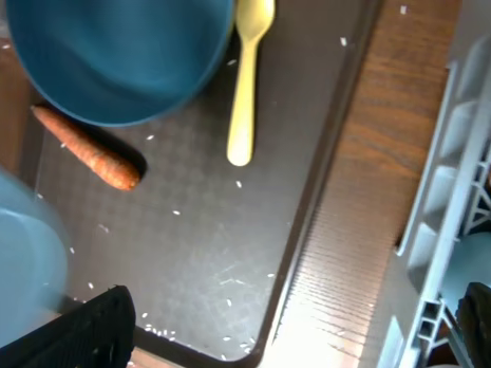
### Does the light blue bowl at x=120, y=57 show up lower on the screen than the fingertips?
No.

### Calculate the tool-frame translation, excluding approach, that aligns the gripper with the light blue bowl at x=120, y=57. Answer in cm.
Go 16.1 cm to the left and 5.0 cm up.

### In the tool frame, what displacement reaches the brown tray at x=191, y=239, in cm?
The fingertips will meet the brown tray at x=191, y=239 after a gripper-frame move of 9.6 cm to the left, 11.0 cm down and 20.7 cm forward.

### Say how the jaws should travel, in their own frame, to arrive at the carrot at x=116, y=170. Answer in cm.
In the gripper's own frame, the offset from the fingertips to the carrot at x=116, y=170 is 15.8 cm to the left, 4.2 cm down and 21.5 cm forward.

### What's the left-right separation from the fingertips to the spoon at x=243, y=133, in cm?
Around 4.2 cm to the left.

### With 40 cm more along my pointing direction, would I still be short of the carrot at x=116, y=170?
no

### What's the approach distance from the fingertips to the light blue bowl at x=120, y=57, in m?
0.270 m in the pointing direction.

